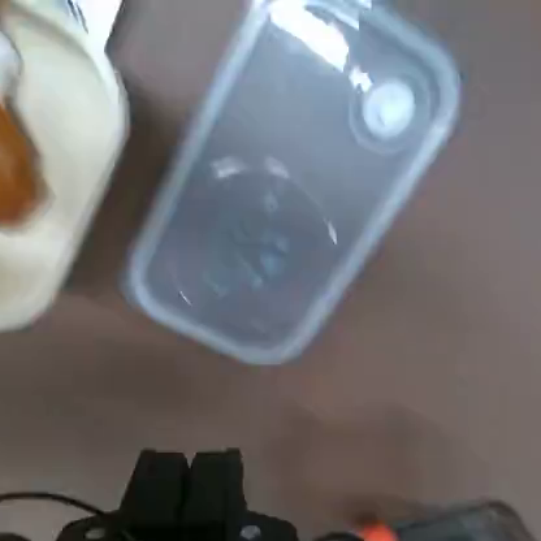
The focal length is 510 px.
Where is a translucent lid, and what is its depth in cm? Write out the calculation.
Pixel: (320, 124)
Edges: (192, 124), (389, 223)
Size in pixels = √((389 − 192)² + (223 − 124)²) = 220 px
Actual size ≈ 11.7 cm
Depth = focal length × actual size ÷ size in pixels = 510 × 11.7 ÷ 220 = 27.1 cm
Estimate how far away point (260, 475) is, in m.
0.352
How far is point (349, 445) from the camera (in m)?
0.340
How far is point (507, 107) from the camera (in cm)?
25.0
